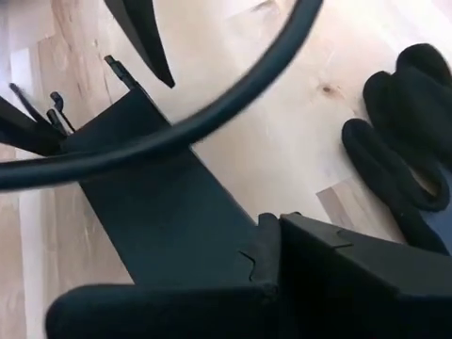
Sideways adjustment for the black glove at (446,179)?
Right 8.5 centimetres.
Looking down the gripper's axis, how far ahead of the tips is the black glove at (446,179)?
4.1 centimetres.
